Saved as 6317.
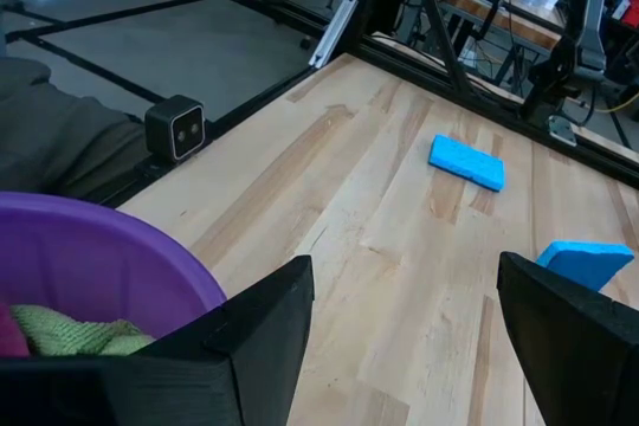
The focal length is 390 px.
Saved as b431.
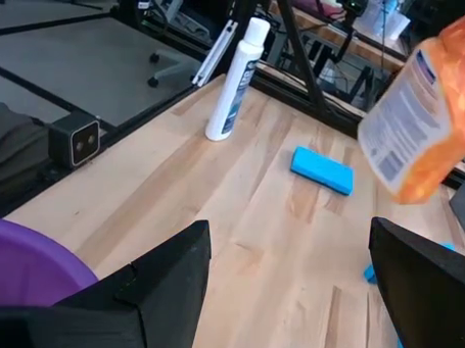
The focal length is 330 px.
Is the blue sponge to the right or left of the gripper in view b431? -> Right
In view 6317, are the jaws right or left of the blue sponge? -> Left
